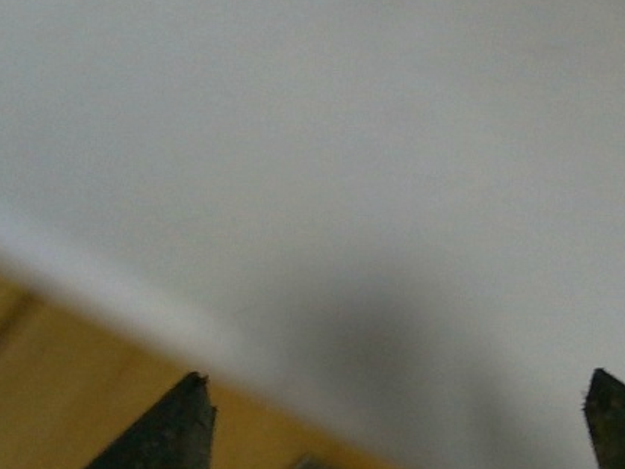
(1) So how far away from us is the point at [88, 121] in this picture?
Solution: 214 mm
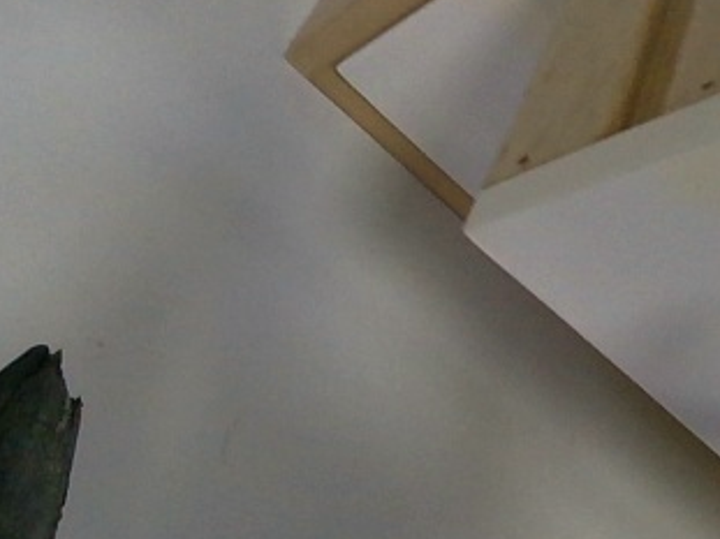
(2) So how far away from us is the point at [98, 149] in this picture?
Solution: 232 mm
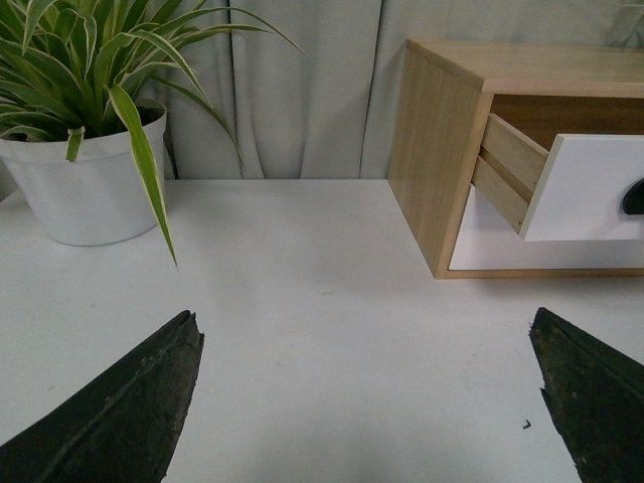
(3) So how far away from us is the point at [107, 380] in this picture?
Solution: 72 mm
